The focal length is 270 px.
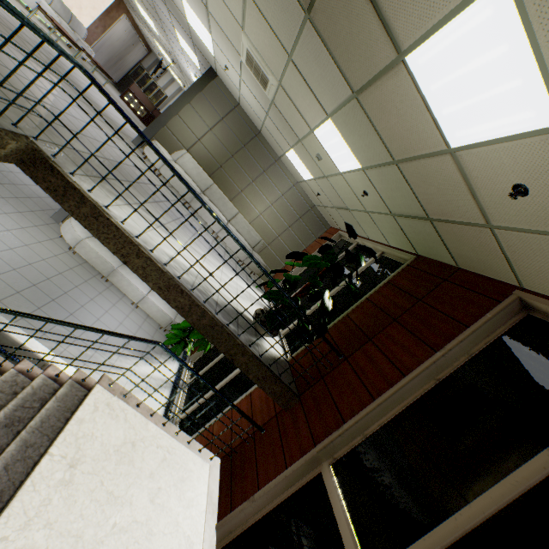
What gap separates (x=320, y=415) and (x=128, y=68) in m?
22.1

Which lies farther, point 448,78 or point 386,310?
point 386,310

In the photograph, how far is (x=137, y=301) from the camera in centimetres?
891

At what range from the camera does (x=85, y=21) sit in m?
12.5

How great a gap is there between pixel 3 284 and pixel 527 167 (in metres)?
8.51

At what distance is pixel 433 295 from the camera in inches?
168

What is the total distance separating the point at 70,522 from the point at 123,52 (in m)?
21.0

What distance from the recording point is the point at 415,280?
4801 millimetres

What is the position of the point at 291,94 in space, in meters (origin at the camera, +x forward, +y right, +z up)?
(4.96, 0.30, 3.25)

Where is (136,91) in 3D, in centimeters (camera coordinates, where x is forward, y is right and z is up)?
(1523, -764, 1016)

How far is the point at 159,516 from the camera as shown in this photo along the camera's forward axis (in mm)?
3203

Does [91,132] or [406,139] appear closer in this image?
[406,139]

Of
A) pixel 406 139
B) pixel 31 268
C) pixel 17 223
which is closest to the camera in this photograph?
pixel 406 139

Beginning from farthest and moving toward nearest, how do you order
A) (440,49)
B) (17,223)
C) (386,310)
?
(17,223), (386,310), (440,49)

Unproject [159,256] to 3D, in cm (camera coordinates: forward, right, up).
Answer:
(378, -159, 24)

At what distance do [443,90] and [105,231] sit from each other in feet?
12.5

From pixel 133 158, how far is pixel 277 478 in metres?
7.47

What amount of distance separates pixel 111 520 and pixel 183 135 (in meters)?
9.03

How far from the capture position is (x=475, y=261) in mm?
3801

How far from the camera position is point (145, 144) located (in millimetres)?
8492

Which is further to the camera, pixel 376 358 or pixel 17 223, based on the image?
pixel 17 223

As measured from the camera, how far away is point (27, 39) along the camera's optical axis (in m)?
6.37

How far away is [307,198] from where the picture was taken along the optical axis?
379 inches
